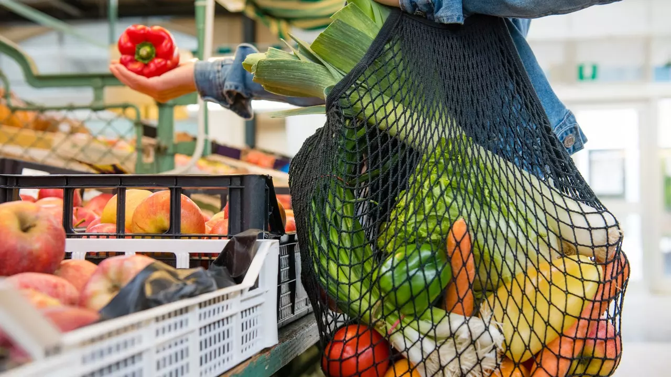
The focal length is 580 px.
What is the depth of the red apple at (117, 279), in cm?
67.9
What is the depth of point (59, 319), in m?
0.525
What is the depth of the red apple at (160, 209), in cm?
104.5
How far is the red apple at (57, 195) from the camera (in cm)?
150.4
